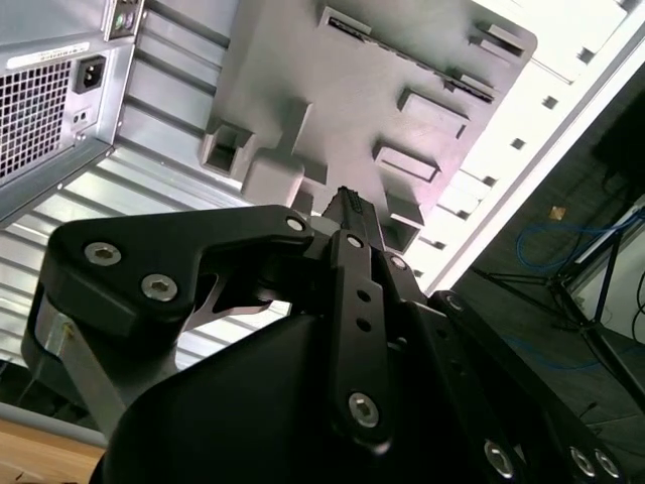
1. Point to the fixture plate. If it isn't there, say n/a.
x=333, y=91
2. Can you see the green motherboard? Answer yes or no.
No
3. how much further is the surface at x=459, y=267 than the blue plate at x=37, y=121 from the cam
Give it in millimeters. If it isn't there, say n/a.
n/a
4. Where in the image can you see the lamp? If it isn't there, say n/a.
n/a
